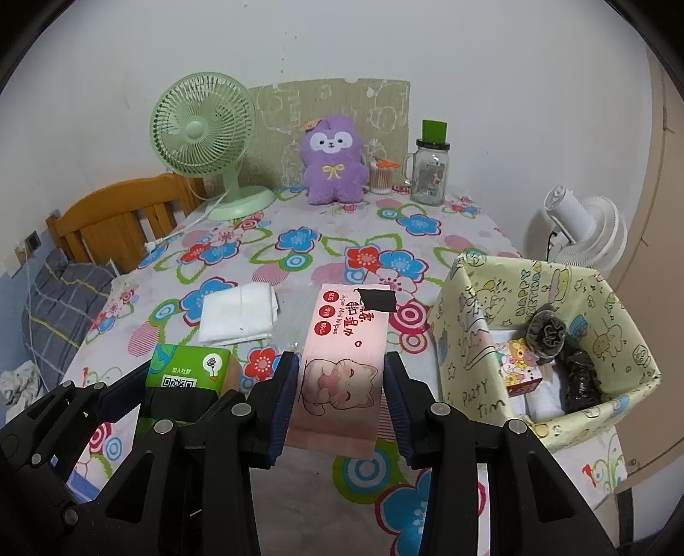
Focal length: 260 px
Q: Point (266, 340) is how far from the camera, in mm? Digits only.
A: 273
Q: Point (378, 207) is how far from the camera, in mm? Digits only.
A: 523
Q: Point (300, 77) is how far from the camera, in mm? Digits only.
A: 468
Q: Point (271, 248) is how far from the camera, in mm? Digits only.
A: 417
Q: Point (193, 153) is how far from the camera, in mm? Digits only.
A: 385
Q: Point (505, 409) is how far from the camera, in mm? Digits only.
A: 104
